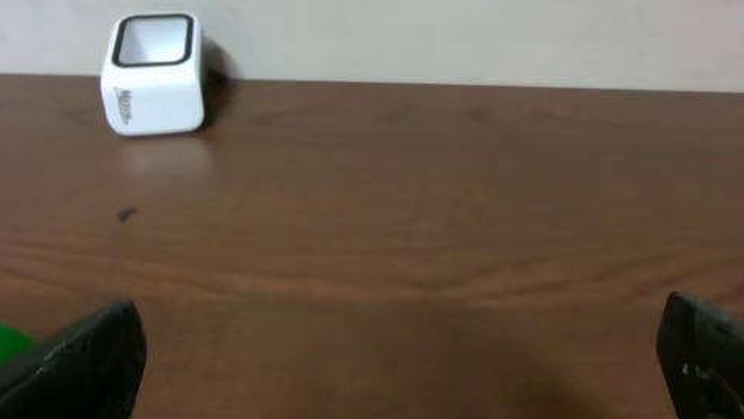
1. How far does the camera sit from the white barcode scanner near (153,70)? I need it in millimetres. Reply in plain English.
The z-distance from the camera to the white barcode scanner near (153,70) is 469 millimetres.
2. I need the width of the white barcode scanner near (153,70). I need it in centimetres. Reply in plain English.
The breadth of the white barcode scanner near (153,70) is about 8.9 centimetres.
